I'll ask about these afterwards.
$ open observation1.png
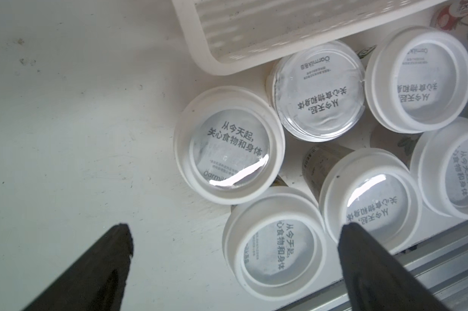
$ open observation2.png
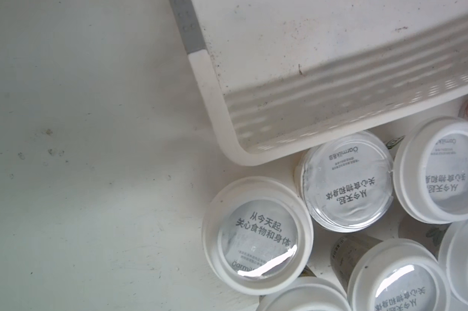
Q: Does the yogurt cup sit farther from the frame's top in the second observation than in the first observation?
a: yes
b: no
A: a: yes
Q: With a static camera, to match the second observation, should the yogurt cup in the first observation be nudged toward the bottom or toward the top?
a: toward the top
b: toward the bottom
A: b: toward the bottom
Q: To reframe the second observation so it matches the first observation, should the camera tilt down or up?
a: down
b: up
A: a: down
